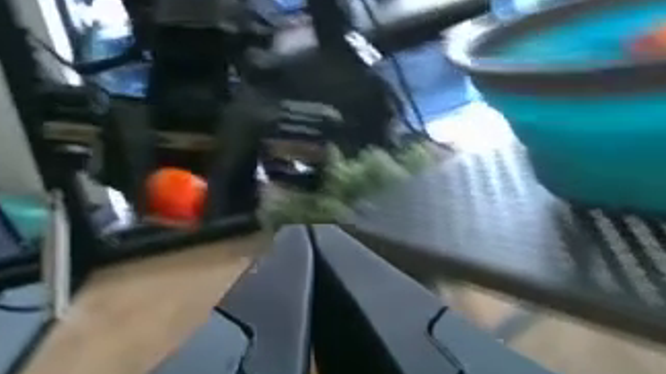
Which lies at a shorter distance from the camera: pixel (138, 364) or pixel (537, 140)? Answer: Pixel (537, 140)
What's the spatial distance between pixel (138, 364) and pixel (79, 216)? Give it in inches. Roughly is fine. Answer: Approximately 11 in
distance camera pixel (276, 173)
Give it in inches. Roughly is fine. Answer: Approximately 17 in
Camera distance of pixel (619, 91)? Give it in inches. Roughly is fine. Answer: Approximately 10 in
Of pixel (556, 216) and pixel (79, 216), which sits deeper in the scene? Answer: Pixel (79, 216)
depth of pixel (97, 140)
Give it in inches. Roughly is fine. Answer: Approximately 15 in
